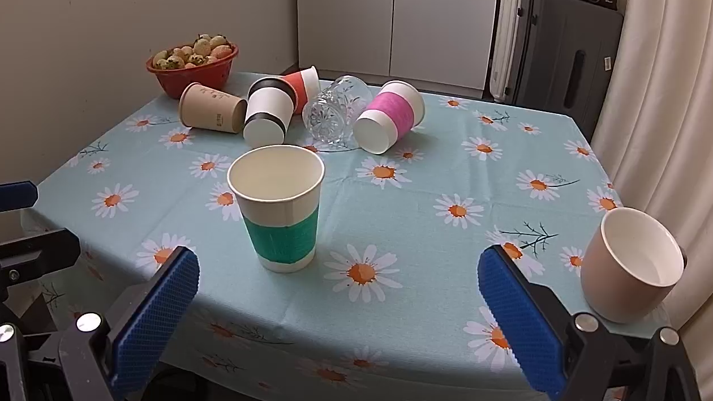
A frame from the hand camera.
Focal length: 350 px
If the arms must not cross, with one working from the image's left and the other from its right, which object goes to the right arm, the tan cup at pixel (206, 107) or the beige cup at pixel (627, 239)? the beige cup
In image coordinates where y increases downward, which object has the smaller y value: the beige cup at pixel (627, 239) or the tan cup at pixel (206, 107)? the tan cup
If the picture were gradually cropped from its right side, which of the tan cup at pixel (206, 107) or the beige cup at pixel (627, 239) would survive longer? the tan cup
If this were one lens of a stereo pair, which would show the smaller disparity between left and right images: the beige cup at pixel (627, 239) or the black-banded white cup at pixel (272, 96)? the black-banded white cup
